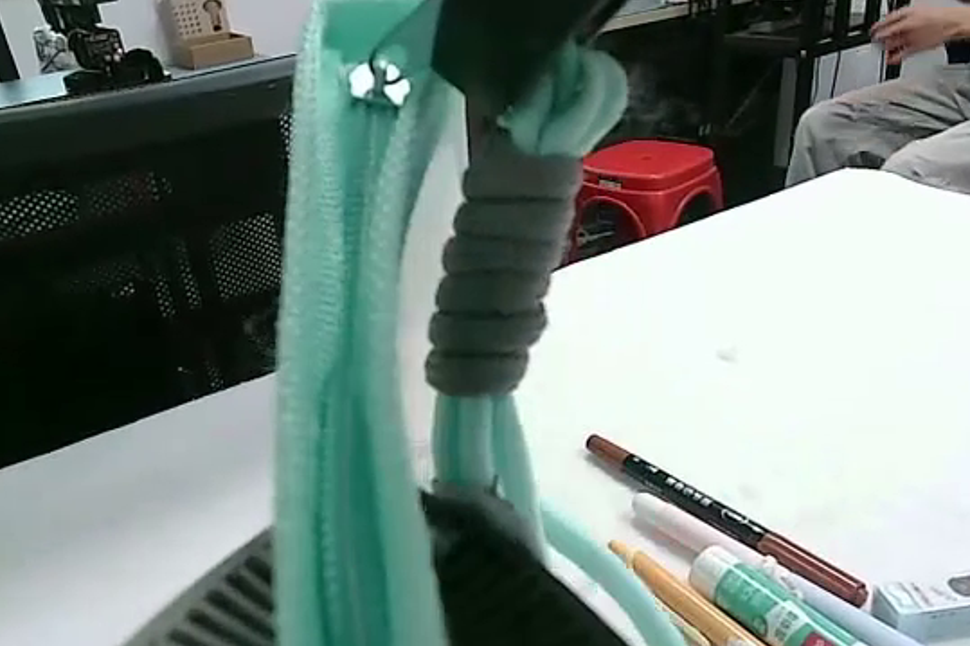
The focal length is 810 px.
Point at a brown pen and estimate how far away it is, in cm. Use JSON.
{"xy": [695, 510], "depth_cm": 37.4}
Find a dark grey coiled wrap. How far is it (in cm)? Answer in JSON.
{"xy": [488, 285], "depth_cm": 11.7}
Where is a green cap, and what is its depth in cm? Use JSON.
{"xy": [794, 636], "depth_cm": 29.3}
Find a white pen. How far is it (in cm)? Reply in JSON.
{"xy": [663, 528], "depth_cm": 37.2}
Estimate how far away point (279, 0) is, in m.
2.356
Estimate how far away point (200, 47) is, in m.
2.254
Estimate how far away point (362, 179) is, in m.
0.115
